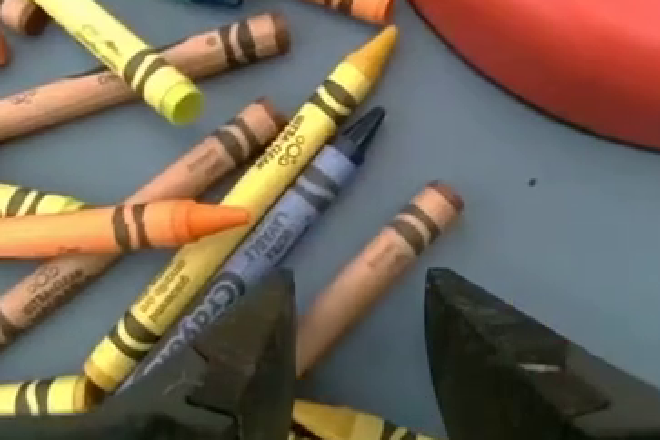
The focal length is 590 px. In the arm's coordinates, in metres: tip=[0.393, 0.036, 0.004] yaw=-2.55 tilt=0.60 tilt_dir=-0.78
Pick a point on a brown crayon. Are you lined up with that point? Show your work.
Brown crayon: pixel (377, 270)
Going straight down, the gripper lands at: (368, 303)
Gap right in the picture ≈ 0.002 m
Gap up in the picture ≈ 0.006 m
Picture right, in the arm's axes = (cos(yaw), sin(yaw)) = (cos(-2.55), sin(-2.55)) = (-0.830, -0.558)
Picture up, in the arm's axes = (-sin(yaw), cos(yaw)) = (0.558, -0.830)
Move = gap right × picture right + gap up × picture up = 0.002 × (-0.830, -0.558) + 0.006 × (0.558, -0.830) = (0.002, -0.006) m
Target = tip + move = (0.393, 0.036) + (0.002, -0.006) = (0.395, 0.030) m
Length of the move = √(0.002² + (-0.006)²) = 0.006 m
Lined up (within 0.02 m)? 0.006 < 0.02, so yes
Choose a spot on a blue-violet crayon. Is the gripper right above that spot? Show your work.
Blue-violet crayon: pixel (271, 230)
Going straight down, the gripper lands at: (368, 303)
Gap right in the picture ≈ -0.019 m
Gap up in the picture ≈ 0.014 m
Picture right, in the arm's axes = (cos(yaw), sin(yaw)) = (cos(-2.55), sin(-2.55)) = (-0.830, -0.558)
Picture up, in the arm's axes = (-sin(yaw), cos(yaw)) = (0.558, -0.830)
Move = gap right × picture right + gap up × picture up = -0.019 × (-0.830, -0.558) + 0.014 × (0.558, -0.830) = (0.024, -0.001) m
Target = tip + move = (0.393, 0.036) + (0.024, -0.001) = (0.417, 0.035) m
Length of the move = √(0.024² + (-0.001)²) = 0.024 m
Lined up (within 0.02 m)? 0.024 ≥ 0.02, so no
